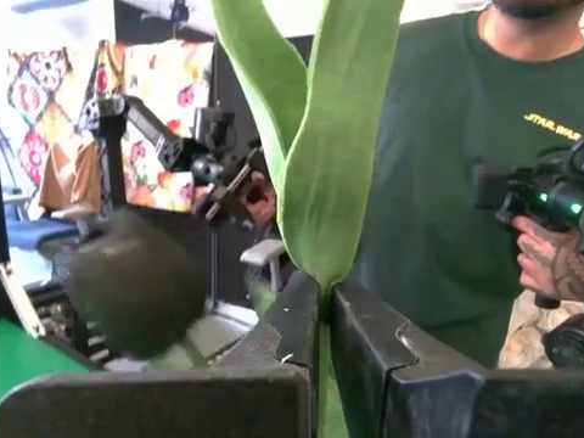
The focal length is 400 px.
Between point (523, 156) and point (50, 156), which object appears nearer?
point (523, 156)

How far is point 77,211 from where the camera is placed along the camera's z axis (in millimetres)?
2613

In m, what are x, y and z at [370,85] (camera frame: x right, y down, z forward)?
(0.018, -0.031, 0.094)

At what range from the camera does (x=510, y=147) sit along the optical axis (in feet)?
1.806

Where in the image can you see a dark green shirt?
(466, 159)

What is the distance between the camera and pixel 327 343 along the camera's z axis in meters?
0.094

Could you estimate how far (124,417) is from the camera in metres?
0.035

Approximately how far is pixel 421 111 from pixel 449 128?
0.158 feet

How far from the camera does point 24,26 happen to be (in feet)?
10.647

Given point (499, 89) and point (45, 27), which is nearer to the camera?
point (499, 89)

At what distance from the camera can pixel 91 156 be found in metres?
2.712

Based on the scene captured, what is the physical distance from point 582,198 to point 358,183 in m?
0.328

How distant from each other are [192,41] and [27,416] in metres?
2.746

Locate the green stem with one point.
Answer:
[323, 319]

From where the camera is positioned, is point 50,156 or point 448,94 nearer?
point 448,94

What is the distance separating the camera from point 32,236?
2.517m

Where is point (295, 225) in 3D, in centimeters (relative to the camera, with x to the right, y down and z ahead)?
(0.1, 0.2, 10.1)

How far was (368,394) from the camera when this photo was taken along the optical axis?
6.8 centimetres

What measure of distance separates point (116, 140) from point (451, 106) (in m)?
0.691
